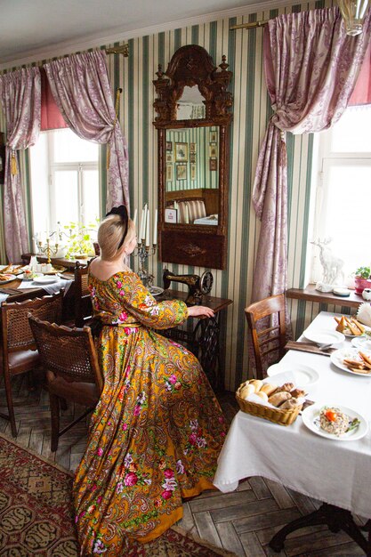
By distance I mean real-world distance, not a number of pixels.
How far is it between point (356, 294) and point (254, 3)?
6.31 ft

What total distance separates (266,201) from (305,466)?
1.82 m

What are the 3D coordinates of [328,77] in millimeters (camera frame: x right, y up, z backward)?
(795, 1113, -2455)

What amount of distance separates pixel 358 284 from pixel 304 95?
1.19 m

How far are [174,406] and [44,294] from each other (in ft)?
4.65

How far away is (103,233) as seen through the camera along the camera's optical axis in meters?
2.21

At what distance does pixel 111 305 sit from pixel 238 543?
4.01ft

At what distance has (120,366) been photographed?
2236 mm

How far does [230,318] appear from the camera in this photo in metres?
3.25

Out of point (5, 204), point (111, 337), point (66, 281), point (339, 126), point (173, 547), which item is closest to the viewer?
point (173, 547)

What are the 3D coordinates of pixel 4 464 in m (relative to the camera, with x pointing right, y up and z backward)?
(-0.99, -1.02, -2.42)

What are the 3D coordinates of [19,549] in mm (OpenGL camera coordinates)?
(-704, -1147, -1874)

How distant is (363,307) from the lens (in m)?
2.46

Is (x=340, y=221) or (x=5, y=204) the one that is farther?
(x=5, y=204)

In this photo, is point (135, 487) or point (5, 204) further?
point (5, 204)

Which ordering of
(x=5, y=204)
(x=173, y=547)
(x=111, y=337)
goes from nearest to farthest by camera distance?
(x=173, y=547)
(x=111, y=337)
(x=5, y=204)

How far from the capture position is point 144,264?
327cm

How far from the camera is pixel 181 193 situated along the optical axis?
10.7 feet

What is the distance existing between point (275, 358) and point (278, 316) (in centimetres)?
27

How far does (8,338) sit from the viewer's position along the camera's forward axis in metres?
2.51

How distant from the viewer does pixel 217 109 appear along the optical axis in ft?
9.74

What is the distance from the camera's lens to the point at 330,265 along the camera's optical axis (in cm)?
281

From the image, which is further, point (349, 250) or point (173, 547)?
point (349, 250)
